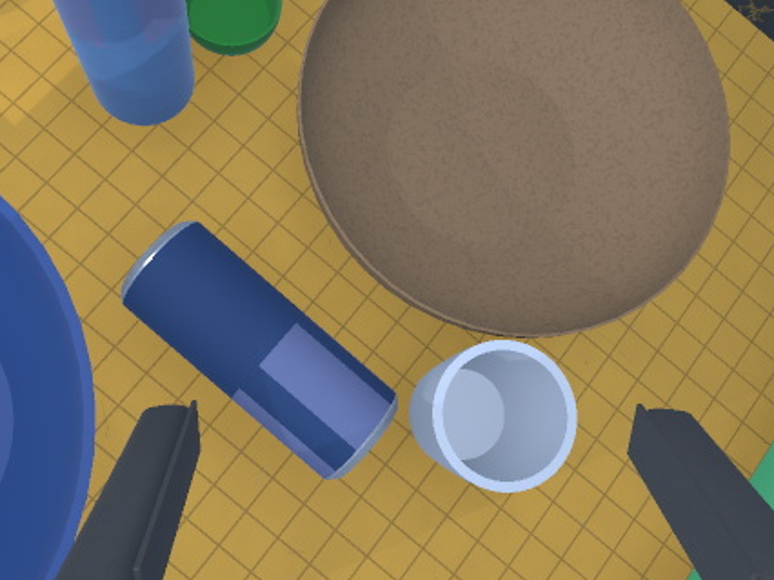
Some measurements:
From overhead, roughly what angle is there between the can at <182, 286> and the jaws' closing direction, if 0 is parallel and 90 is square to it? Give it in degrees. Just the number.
40
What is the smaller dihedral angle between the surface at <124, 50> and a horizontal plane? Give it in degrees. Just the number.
90
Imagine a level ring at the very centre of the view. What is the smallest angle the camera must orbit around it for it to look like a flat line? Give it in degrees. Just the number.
75
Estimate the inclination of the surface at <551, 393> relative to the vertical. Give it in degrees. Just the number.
4
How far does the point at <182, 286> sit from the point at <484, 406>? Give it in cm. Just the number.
17.0
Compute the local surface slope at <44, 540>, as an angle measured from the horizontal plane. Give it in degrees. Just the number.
65
